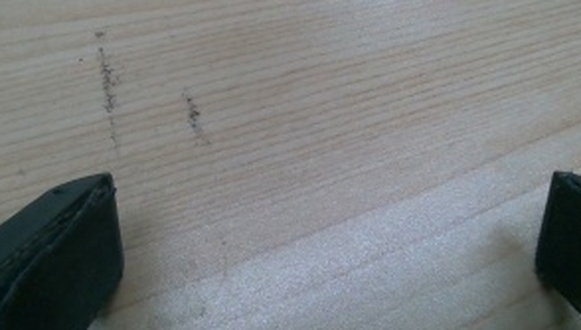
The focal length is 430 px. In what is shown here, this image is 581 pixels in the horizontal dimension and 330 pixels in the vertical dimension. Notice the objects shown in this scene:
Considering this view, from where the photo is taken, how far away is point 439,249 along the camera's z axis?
4.03 inches

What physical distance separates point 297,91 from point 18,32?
0.286 ft

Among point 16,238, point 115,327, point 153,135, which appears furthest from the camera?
point 153,135

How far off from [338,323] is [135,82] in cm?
8.4

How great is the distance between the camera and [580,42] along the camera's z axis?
13.0 cm

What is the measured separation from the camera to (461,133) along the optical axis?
0.380 feet

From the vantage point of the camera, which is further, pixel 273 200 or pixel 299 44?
pixel 299 44

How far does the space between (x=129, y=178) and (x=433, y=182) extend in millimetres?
78

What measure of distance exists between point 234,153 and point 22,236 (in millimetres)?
59

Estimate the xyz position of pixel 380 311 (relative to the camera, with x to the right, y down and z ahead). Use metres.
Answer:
(0.020, 0.033, 0.096)

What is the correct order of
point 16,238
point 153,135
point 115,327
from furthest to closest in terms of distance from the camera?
point 153,135, point 115,327, point 16,238

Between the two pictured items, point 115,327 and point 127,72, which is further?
point 127,72

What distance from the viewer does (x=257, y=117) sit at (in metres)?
0.117

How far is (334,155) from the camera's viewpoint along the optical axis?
113mm

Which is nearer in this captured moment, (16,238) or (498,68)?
(16,238)

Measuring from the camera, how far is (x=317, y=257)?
0.101 meters

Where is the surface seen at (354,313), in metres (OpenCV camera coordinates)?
(0.014, 0.033, 0.096)

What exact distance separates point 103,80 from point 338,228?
78 mm

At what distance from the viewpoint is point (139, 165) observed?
110 millimetres

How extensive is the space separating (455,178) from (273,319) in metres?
0.057

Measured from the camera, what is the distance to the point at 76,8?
13.2 cm

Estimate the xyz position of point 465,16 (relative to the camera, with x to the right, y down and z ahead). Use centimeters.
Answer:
(5.4, -4.6, 13.3)

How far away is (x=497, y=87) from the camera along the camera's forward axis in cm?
12.2
